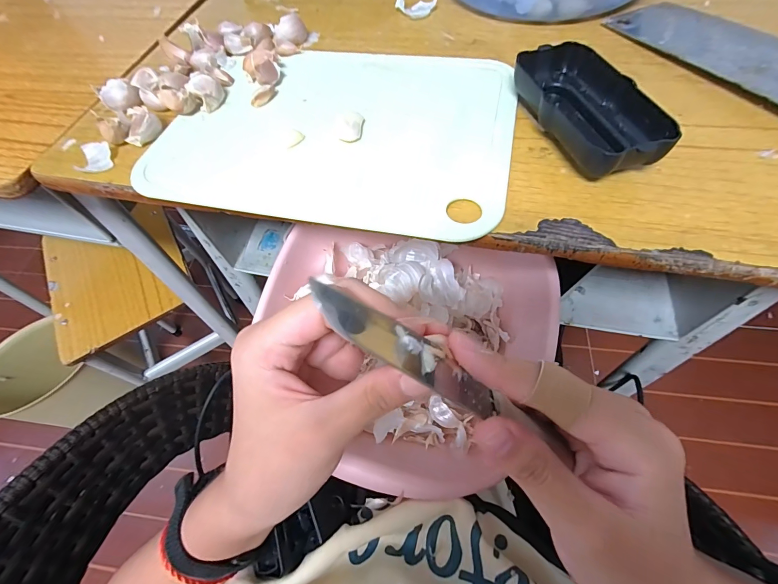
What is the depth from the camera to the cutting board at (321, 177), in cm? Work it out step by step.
Opposite edges: (140, 156), (506, 199)
True size across the line of sight ~ 26.6 cm
Apparent size = sqrt((506 - 140)**2 + (199 - 156)**2) = 369 px
Focal length ~ 350 px
Distance from the camera = focal length * true size / apparent size = 350 * 26.6 / 369 = 25.2 cm
